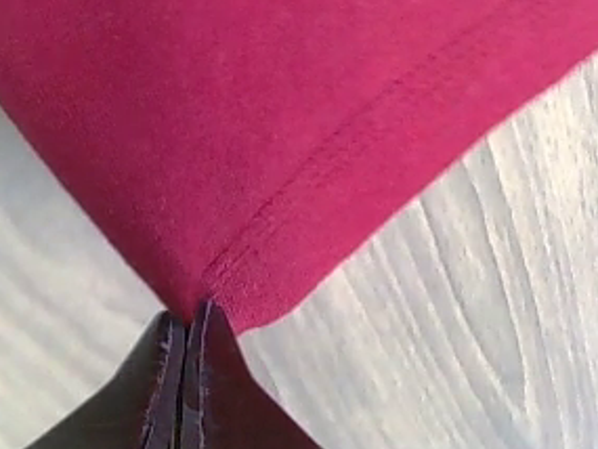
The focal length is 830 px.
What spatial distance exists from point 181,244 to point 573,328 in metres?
0.145

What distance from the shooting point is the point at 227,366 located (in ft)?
0.364

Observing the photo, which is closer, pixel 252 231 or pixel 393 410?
pixel 252 231

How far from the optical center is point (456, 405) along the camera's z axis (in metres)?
0.280

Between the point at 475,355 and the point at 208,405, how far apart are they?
182 mm

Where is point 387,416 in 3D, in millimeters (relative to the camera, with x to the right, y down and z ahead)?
(28, 61, 270)

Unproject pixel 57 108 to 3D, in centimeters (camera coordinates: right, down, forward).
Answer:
(-4.9, -2.3, 16.3)

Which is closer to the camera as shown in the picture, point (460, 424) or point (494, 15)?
point (494, 15)

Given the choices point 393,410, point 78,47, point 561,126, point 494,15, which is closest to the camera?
point 78,47

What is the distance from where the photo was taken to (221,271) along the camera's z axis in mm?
196

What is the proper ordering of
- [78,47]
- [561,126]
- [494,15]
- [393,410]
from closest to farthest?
[78,47], [494,15], [561,126], [393,410]

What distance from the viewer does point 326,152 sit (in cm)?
19.2

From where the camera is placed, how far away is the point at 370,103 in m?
0.190

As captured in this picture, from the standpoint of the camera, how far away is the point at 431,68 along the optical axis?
190 mm

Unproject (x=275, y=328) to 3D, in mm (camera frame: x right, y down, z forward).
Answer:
(-7, 28, 225)

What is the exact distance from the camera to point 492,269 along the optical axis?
9.50 inches

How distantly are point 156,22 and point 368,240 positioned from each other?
84 mm

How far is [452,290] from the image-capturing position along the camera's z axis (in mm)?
241

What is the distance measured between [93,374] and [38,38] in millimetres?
95

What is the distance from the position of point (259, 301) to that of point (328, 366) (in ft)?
0.145

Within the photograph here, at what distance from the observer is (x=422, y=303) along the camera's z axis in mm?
239

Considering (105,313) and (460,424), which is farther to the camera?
(460,424)

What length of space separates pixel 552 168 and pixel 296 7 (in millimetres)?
91
